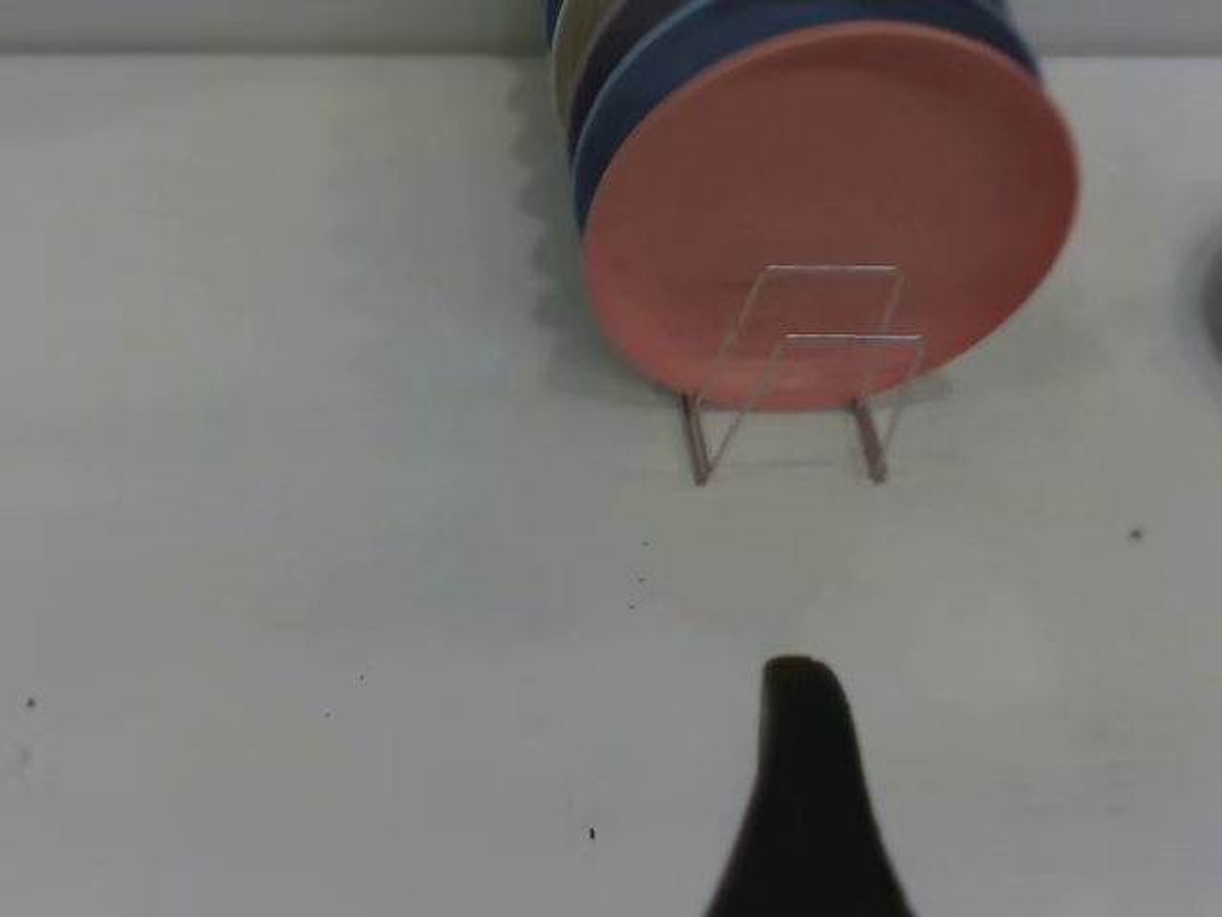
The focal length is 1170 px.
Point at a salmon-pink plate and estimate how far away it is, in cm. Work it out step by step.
Pixel: (898, 144)
Edges: (585, 251), (1073, 160)
Apparent size = √((1073 − 585)² + (251 − 160)²) = 496 px
True size ≈ 17.7 cm
Depth = focal length × true size ÷ apparent size = 1170 × 17.7 ÷ 496 = 41.8 cm
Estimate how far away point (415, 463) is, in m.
0.473
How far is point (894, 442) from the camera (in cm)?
51.0
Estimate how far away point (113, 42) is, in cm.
57.9
